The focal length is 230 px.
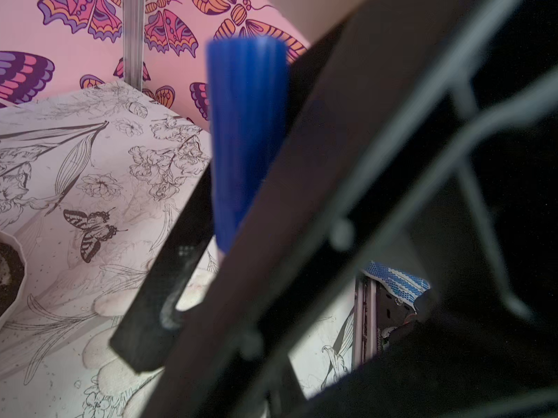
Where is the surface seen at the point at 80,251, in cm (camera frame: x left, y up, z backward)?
(25.9, -5.2, -27.3)

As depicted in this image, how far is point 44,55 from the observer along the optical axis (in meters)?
0.382

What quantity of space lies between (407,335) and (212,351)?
0.128 ft

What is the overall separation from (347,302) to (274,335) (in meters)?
0.437

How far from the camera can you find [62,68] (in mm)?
424

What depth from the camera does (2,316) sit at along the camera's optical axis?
7.45 inches

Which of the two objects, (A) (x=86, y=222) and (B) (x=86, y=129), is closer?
(A) (x=86, y=222)

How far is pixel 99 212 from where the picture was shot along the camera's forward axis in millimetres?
317

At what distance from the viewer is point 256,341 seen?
27 millimetres

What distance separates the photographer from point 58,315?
8.87 inches

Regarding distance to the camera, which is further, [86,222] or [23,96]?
[23,96]

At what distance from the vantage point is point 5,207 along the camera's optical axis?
259mm

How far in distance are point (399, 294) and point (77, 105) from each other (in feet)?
2.408

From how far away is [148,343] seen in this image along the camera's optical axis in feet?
0.195

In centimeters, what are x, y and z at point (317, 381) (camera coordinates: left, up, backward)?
(-4.6, -20.8, -31.8)

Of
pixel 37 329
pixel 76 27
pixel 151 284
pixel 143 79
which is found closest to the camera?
pixel 151 284

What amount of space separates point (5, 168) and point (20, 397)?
297 millimetres

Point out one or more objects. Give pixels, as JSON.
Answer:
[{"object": "blue pen cap", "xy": [247, 137]}]
